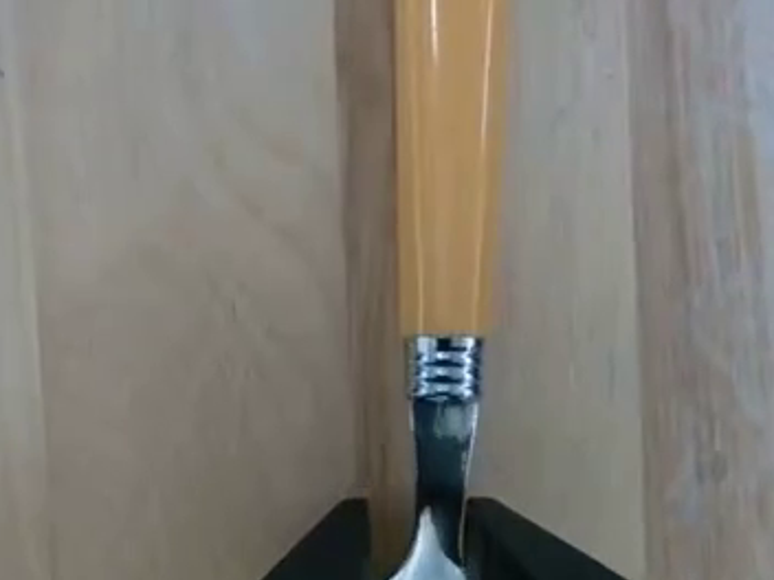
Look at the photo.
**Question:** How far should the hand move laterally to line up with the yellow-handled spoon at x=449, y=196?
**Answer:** 0.5 centimeters to the right

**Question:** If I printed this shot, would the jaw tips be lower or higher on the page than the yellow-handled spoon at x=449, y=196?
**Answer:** Lower

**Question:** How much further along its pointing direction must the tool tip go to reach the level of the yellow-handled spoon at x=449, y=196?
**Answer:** Approx. 0.8 centimeters

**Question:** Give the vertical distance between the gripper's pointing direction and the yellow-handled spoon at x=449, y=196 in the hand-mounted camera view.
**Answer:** 4.8 centimeters up

